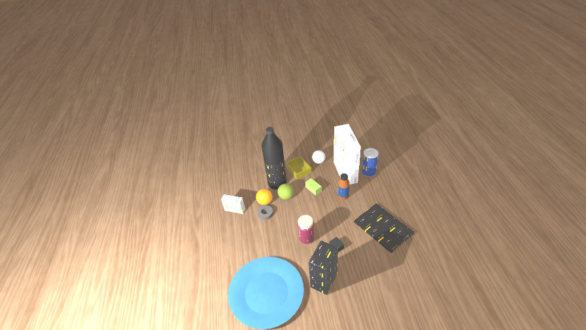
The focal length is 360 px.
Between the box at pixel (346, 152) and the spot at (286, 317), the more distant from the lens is the box at pixel (346, 152).
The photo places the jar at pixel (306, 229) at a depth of 1.33 m.
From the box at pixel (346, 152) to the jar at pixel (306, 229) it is 0.36 m.
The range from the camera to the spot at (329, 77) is 2.27 m.
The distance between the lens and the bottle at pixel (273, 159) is 1.48 m.
